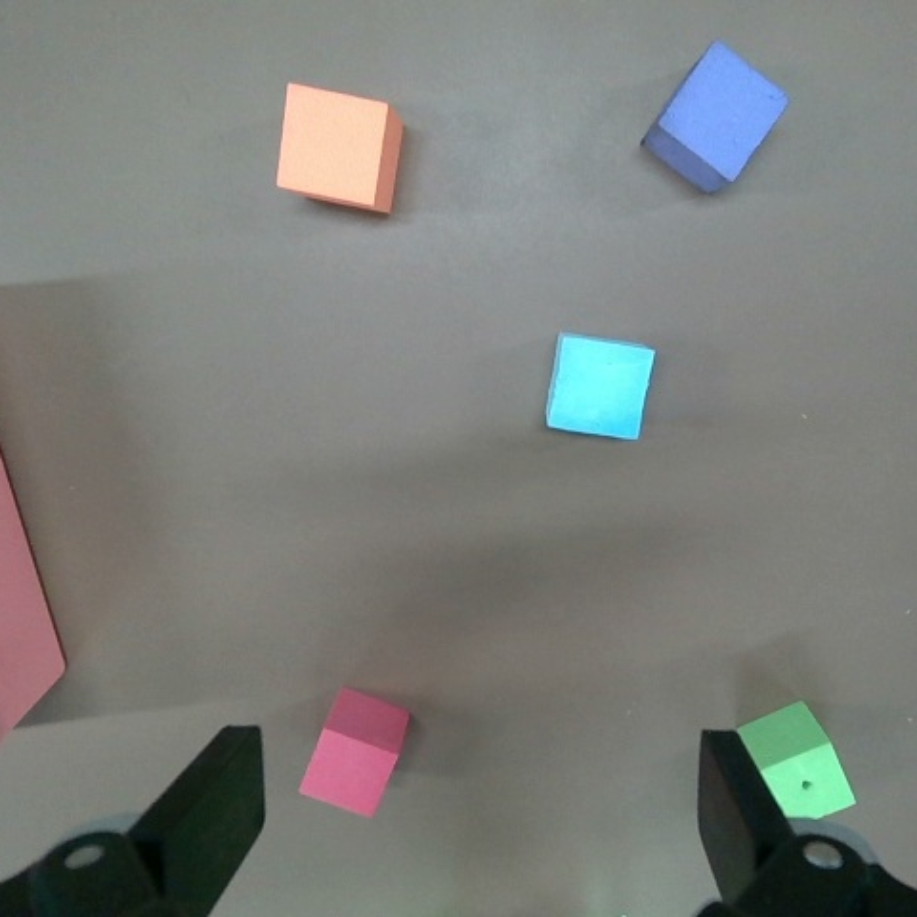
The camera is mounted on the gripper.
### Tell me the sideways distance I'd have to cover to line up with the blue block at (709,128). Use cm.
About 11.7 centimetres right, I think.

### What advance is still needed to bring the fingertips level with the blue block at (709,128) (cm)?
Roughly 30.2 centimetres.

